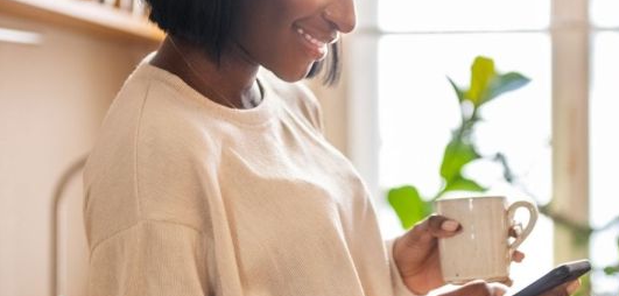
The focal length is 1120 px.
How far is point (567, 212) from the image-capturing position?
291 cm

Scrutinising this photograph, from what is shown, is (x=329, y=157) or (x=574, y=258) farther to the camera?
(x=574, y=258)

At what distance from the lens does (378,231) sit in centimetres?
117

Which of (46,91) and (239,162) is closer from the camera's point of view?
(239,162)

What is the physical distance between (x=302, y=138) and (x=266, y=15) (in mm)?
164

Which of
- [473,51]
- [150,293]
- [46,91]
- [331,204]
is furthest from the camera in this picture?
[473,51]

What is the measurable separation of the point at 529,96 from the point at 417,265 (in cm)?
181

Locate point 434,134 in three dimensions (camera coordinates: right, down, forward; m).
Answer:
(0.34, -0.04, 3.04)

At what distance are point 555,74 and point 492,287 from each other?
1.96m

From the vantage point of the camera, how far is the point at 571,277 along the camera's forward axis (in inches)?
37.7

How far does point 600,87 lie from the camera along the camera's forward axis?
2.94m

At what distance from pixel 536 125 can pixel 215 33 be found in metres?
2.07

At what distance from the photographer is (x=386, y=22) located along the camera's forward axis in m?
3.08

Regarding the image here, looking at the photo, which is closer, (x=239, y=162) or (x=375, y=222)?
(x=239, y=162)

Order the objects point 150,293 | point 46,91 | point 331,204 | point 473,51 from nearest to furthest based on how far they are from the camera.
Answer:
point 150,293 → point 331,204 → point 46,91 → point 473,51

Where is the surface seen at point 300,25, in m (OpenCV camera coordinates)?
(-0.01, -0.11, 1.02)

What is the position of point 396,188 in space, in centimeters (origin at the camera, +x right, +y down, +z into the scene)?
(22, 10, 274)

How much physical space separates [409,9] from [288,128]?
200cm

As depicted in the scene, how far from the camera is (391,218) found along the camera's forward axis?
121 inches

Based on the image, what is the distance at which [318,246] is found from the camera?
3.31 feet

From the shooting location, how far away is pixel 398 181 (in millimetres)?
3042

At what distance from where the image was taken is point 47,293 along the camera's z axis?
2.55 m

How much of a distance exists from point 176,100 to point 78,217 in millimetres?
1772
